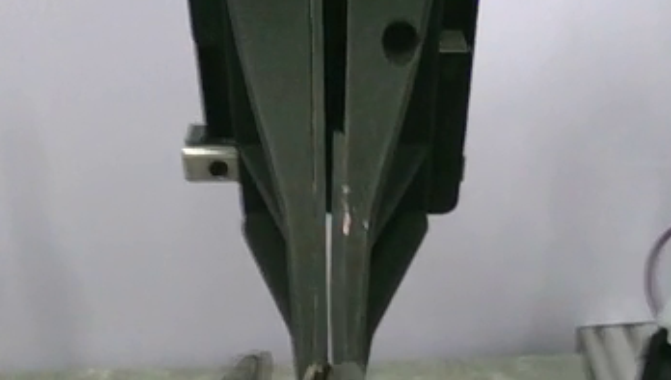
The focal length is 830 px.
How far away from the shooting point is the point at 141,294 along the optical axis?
876 millimetres

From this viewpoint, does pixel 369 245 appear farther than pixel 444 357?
No

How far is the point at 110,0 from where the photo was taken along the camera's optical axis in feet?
2.565

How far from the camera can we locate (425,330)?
85.6cm

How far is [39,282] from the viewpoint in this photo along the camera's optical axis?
0.884 meters

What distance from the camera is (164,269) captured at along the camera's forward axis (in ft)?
2.836

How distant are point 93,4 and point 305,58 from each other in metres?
0.656

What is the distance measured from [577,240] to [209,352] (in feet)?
1.317

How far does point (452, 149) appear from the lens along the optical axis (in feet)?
0.743

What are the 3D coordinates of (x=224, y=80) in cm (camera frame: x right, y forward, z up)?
(-2.9, 22.3, 2.8)

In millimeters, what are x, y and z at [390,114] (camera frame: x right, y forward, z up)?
(12, 180, 16)

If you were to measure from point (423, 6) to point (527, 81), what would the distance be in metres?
0.605

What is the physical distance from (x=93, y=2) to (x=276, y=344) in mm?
384

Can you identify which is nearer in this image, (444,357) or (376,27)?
(376,27)

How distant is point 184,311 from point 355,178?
73.3 centimetres

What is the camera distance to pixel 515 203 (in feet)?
2.635

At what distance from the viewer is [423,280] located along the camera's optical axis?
83.9 cm

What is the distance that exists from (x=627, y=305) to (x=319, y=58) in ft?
2.375

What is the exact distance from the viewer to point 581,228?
80.5 cm

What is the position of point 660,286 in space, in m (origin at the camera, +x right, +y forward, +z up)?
(0.321, 0.817, -0.096)
